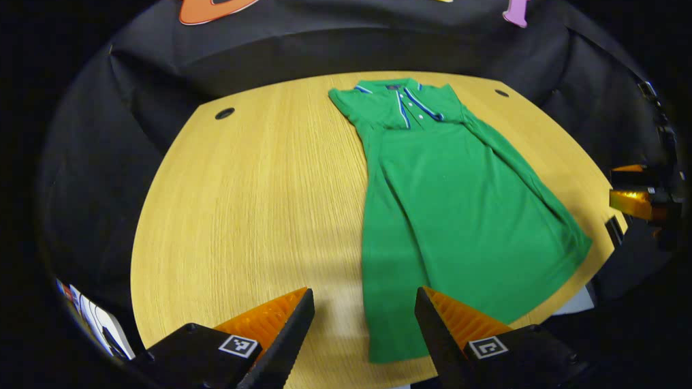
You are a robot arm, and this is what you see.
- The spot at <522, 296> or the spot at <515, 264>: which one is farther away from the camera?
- the spot at <515, 264>
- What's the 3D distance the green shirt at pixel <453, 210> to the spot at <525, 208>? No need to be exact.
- ~12 centimeters
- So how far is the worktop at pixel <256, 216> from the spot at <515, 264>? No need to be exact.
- ~33 centimeters
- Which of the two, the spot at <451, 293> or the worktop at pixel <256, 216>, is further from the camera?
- the worktop at pixel <256, 216>
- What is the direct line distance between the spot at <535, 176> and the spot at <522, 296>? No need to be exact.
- ~22 centimeters
